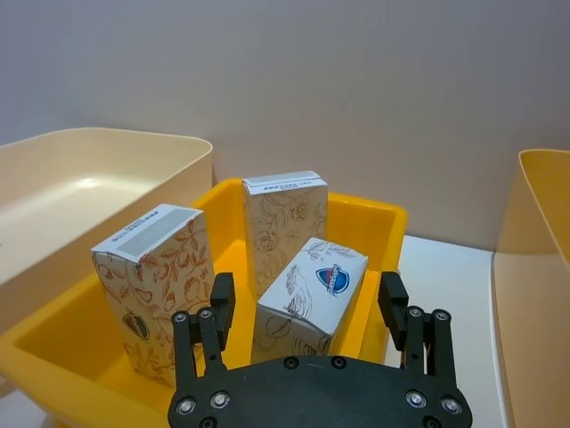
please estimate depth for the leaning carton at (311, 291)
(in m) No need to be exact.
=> Looks like 0.16 m.
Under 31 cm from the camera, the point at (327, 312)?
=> Yes
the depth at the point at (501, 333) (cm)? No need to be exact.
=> 26 cm from the camera.
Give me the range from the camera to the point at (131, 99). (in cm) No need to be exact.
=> Roughly 46 cm.
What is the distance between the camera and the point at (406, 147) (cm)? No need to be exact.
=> That's 36 cm.
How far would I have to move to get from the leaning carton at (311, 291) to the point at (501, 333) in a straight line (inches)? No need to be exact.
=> My estimate is 8 in.
